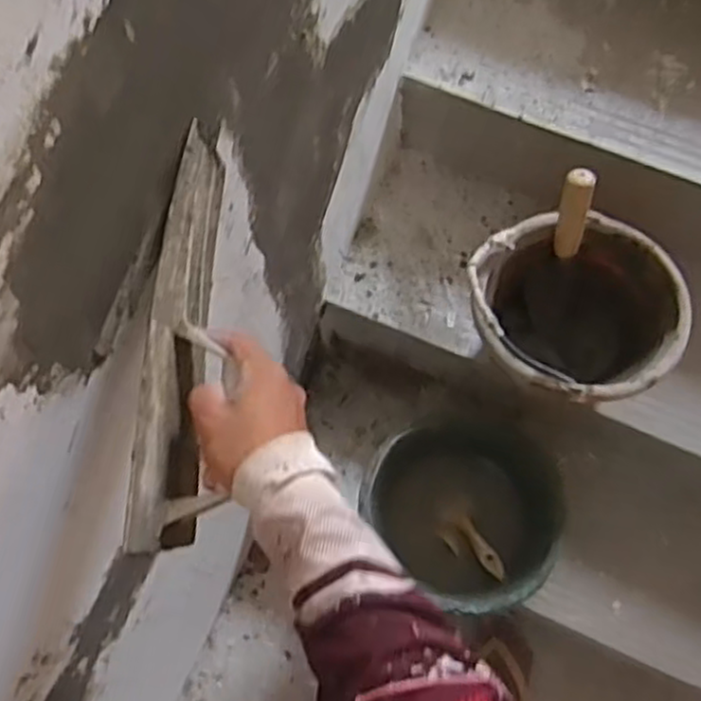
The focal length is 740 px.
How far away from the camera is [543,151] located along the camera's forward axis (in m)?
1.130

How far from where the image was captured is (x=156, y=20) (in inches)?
17.42

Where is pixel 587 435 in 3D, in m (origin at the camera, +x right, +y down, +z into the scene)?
(0.377, 0.135, 1.183)

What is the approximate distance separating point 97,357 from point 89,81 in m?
0.205

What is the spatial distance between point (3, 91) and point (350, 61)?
511mm

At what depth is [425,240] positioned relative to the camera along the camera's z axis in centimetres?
114.5

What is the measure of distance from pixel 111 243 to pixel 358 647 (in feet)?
0.988

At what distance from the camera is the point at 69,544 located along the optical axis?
0.627 meters

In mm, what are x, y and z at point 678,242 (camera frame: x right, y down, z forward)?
(500, -165, 1134)

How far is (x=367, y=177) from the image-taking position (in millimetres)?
1065

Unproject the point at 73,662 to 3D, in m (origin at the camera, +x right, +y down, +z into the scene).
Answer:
(-0.275, 0.310, 0.740)

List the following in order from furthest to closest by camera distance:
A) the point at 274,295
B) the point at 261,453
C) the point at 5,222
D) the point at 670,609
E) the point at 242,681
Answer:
1. the point at 242,681
2. the point at 670,609
3. the point at 274,295
4. the point at 261,453
5. the point at 5,222

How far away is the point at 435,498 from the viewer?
1134 millimetres

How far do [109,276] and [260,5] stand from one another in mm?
234

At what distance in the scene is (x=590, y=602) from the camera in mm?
1150

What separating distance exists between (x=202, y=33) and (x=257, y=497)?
30.8cm

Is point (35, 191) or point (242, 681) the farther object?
point (242, 681)

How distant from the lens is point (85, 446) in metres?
0.571

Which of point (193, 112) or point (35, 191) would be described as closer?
point (35, 191)

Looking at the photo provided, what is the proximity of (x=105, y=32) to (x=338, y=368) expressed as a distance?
908 millimetres

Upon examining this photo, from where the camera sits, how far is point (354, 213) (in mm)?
1087

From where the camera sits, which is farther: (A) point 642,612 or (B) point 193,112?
(A) point 642,612

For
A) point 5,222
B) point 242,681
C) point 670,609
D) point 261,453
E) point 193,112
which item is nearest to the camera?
point 5,222
